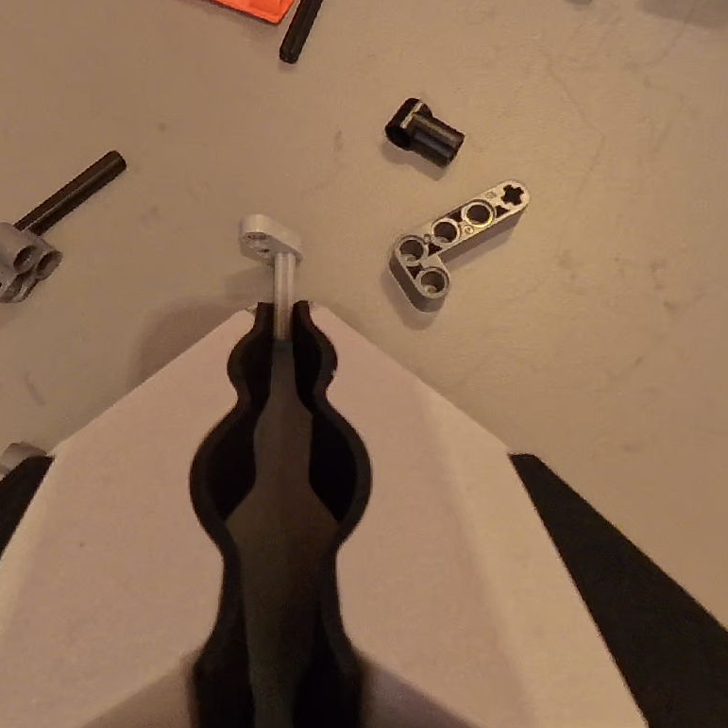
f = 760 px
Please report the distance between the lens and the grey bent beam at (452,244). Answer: 0.158 meters or so.
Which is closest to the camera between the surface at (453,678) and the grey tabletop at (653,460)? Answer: Going with the surface at (453,678).
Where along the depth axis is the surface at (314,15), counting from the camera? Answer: 0.178 meters.
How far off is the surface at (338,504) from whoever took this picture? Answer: I'd say 0.107 meters.
